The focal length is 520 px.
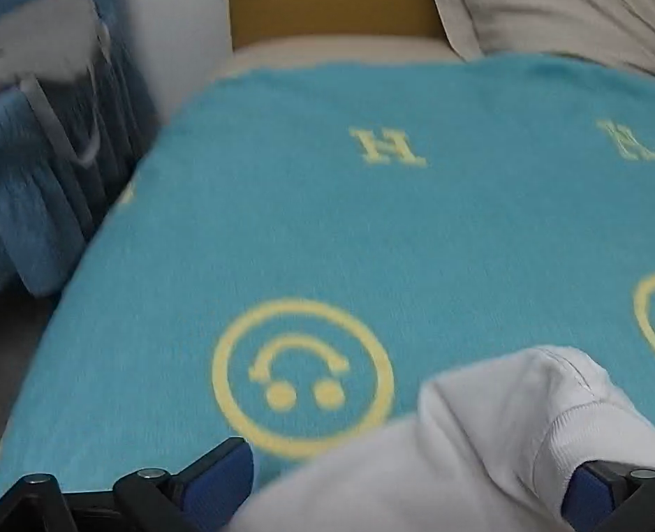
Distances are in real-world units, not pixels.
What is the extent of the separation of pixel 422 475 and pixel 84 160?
2.132 ft

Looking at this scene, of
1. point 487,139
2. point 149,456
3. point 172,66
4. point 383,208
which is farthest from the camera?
point 172,66

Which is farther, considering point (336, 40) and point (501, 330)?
point (336, 40)

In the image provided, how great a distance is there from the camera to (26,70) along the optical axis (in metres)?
0.456

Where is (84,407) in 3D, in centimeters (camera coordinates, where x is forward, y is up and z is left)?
(16.2, -4.6, 8.6)

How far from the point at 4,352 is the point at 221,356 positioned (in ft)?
2.238

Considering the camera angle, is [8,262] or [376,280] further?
[8,262]

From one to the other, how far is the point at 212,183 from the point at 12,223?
36.3 centimetres

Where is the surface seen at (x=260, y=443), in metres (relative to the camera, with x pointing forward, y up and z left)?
(0.149, -0.053, 0.021)

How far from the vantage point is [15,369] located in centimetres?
65.0

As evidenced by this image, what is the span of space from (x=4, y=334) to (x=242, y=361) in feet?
2.345

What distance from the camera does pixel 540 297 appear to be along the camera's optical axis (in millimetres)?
192

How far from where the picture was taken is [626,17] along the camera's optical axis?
40.5 centimetres

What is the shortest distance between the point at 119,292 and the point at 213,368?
0.206 ft

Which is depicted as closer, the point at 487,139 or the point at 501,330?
the point at 501,330

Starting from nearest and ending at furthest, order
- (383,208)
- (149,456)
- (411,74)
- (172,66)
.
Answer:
(149,456)
(383,208)
(411,74)
(172,66)

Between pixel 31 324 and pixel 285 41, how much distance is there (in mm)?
552

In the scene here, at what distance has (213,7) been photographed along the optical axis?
0.690 meters

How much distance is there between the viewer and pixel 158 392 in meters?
0.165

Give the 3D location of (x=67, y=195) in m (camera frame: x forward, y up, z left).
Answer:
(0.613, 0.097, 0.340)

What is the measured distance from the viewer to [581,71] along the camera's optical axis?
0.353 metres

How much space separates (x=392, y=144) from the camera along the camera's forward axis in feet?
0.918

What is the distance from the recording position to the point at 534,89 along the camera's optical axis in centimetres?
32.9
